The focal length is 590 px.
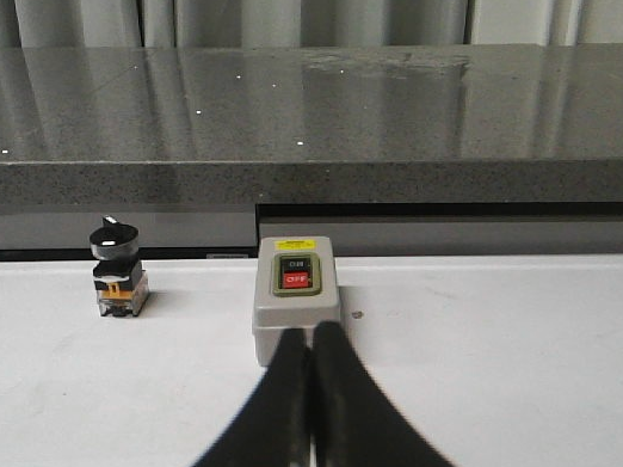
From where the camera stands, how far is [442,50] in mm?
1034

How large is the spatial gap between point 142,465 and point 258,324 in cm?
10.8

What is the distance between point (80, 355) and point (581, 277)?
0.417 m

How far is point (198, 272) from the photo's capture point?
52.8 centimetres

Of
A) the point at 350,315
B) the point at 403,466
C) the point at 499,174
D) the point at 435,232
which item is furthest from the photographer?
the point at 435,232

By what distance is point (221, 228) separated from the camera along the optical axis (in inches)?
21.56

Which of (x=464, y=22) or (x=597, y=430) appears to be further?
(x=464, y=22)

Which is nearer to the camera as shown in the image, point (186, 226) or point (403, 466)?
point (403, 466)

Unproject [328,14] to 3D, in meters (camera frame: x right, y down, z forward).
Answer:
(0.033, -0.412, 1.098)

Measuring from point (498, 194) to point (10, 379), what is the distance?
1.349 feet

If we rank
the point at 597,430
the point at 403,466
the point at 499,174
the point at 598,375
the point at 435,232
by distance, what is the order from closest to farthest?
the point at 403,466
the point at 597,430
the point at 598,375
the point at 499,174
the point at 435,232

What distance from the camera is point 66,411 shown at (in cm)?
37.3

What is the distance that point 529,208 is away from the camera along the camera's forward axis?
21.94 inches

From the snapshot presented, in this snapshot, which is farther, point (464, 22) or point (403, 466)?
point (464, 22)

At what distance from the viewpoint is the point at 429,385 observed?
1.304 ft

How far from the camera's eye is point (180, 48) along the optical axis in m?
1.053

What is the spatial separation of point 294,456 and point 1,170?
508 millimetres

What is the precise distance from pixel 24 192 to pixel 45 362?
0.559 feet

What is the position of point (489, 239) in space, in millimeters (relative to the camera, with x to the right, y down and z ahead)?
(169, 5, 560)

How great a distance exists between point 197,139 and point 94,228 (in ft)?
0.419

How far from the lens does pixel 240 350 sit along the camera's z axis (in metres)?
0.429

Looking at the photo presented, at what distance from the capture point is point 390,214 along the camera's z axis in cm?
55.6

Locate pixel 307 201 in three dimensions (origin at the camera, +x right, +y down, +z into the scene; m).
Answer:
(-0.004, -0.029, 0.527)
